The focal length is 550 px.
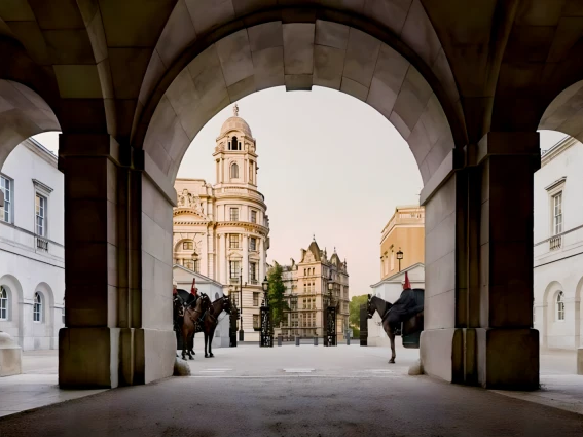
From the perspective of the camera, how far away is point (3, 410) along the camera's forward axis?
6.13 metres

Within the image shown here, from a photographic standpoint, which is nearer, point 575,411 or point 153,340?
point 575,411

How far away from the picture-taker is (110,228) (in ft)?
27.7

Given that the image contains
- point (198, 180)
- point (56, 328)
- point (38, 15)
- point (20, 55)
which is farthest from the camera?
point (198, 180)

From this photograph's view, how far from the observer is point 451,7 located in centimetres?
799

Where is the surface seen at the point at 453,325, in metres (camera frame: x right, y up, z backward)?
(2.61, -1.71, -8.69)

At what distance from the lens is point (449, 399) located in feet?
22.0

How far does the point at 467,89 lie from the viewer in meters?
8.53

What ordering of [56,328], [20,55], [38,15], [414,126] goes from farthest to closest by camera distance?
1. [56,328]
2. [414,126]
3. [20,55]
4. [38,15]

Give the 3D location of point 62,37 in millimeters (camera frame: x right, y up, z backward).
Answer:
(-3241, 2559, -7777)

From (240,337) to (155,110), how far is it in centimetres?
4330

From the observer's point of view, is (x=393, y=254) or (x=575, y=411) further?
(x=393, y=254)

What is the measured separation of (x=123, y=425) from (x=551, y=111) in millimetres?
9016

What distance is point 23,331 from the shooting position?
25.6 m

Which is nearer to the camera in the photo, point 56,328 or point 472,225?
point 472,225

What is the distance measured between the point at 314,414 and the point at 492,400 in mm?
2418

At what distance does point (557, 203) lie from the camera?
85.5 feet

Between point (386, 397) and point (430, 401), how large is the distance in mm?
643

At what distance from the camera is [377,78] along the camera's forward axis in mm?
10321

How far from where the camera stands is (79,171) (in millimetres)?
8339

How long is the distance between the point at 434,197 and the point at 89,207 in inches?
238

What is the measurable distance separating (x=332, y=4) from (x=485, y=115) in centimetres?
313

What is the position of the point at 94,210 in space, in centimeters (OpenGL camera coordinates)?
(-299, 12, -833)
